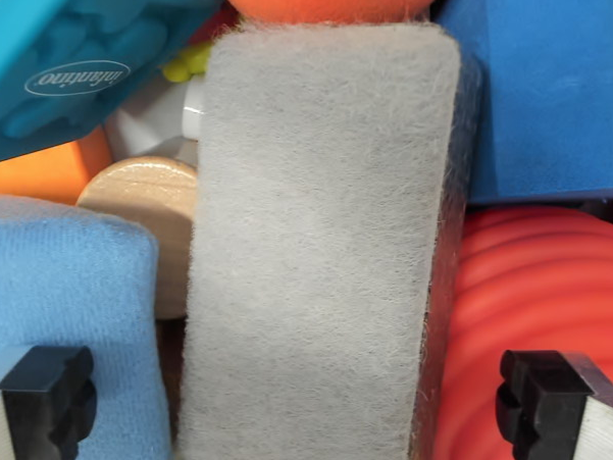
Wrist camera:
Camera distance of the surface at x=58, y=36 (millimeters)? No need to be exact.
about 84 mm
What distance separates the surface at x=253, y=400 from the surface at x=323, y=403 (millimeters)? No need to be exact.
about 14 mm
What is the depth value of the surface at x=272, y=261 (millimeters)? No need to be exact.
about 95 mm
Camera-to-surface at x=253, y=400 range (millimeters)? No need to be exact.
about 100 mm
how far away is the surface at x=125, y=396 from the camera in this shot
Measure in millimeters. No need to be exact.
about 109 mm
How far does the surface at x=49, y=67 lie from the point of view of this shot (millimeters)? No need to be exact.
about 90 mm
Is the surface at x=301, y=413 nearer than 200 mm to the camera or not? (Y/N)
Y
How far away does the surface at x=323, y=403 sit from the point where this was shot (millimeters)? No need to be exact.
about 96 mm
